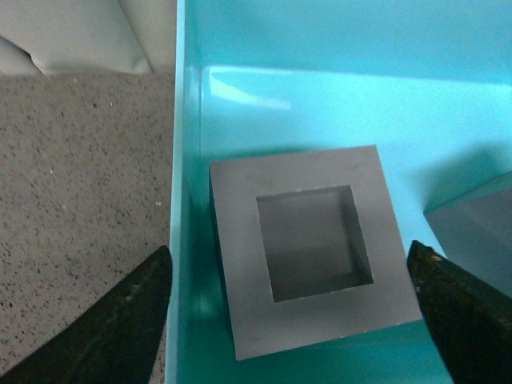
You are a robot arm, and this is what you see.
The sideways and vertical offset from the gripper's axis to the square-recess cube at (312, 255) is 0.7 inches right and 1.4 inches down.
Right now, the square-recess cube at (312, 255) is 2.3 inches from the gripper tips.
